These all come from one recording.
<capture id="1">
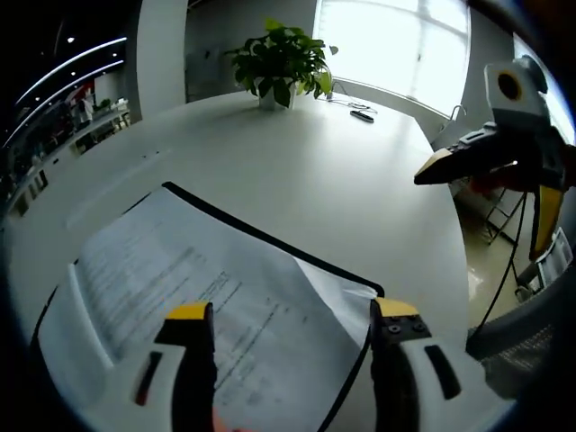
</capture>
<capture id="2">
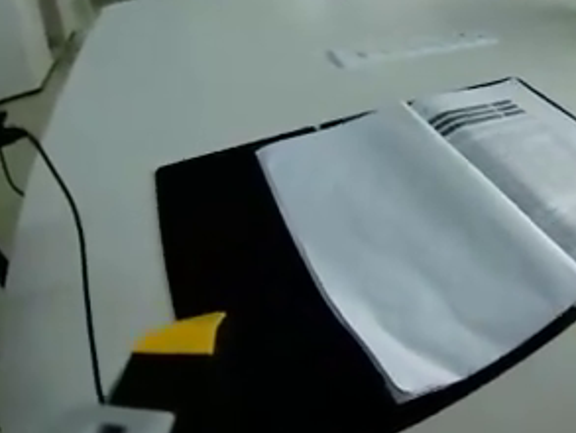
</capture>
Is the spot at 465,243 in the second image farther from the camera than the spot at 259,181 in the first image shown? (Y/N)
Y
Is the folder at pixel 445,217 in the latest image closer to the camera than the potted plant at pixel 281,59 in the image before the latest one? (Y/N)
Y
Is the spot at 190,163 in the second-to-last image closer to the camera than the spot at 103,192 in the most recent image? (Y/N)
Y
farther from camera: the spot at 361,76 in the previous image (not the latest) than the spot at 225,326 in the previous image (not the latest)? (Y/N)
Y
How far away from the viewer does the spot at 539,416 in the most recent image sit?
8.3 inches
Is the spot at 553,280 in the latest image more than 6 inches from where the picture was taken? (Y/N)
Y
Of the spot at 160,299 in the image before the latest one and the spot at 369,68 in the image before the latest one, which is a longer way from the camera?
The spot at 369,68 in the image before the latest one
